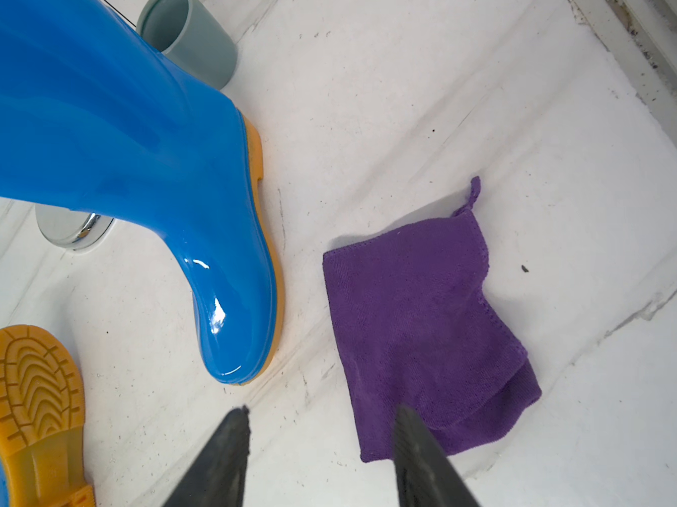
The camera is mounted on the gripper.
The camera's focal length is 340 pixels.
Only counting the approach direction, the grey cup seen at <200, 45> is forward of the fingertip plane by 0.308 m.
The distance from the camera to the boot seen at <25, 494> is 0.310 m.
Distance from the claw tips to the small dark-purple fabric cloth seen at <431, 353> is estimated at 0.152 m.
Judging by the wrist camera, the tool tip reaches alignment with the grey cup seen at <200, 45> by moving up.
With respect to the fingers, the boot seen at <25, 494> is located on the left.
Measured sideways from the fingers, the position of the grey cup seen at <200, 45> is 0.120 m to the left.
